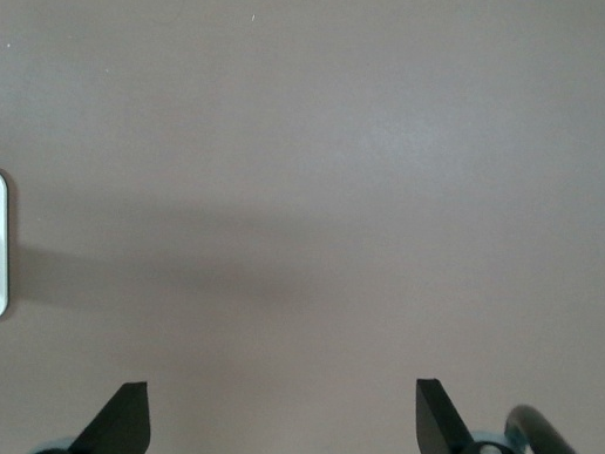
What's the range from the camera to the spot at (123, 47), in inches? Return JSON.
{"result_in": 23.2}

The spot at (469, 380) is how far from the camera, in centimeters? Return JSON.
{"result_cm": 62.2}

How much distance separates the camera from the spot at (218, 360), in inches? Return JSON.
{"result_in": 25.2}

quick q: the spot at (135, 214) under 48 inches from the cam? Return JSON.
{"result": true}

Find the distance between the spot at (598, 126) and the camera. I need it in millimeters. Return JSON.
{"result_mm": 566}

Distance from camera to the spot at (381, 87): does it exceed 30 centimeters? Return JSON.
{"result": true}

